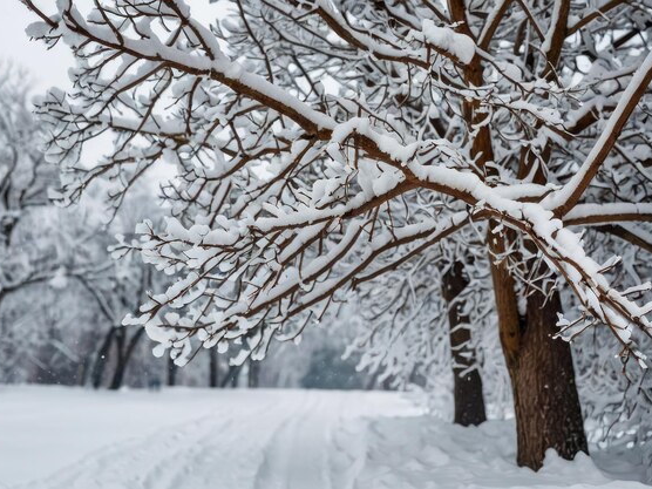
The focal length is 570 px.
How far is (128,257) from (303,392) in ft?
79.9

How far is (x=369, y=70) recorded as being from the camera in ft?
22.9

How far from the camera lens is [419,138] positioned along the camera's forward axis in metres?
3.41

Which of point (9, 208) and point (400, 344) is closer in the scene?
point (400, 344)

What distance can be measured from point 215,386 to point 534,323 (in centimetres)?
2885

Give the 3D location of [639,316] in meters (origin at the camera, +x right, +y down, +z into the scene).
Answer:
(1.40, 0.32, 2.51)

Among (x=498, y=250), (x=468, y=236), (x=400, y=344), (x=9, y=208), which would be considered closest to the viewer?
(x=498, y=250)

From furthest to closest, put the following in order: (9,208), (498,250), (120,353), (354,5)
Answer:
(120,353), (9,208), (354,5), (498,250)

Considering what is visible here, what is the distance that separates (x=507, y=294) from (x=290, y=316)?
7.28 ft

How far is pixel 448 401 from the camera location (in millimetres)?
12506

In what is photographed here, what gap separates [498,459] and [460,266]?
11.5 ft

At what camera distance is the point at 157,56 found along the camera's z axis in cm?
342

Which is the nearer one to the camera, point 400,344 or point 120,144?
point 120,144

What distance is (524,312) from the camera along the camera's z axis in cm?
553

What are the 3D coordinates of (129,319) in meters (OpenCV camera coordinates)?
(-1.22, 0.47, 3.53)

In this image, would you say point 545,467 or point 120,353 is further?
point 120,353

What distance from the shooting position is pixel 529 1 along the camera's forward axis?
5.55 m

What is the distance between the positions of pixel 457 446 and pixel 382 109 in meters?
4.32

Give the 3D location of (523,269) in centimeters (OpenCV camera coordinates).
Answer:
(205, 26, 583)

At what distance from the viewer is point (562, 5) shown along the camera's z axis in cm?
464

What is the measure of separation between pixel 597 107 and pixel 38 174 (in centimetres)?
1927

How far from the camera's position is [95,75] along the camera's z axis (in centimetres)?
403

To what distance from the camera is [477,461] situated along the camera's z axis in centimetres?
611
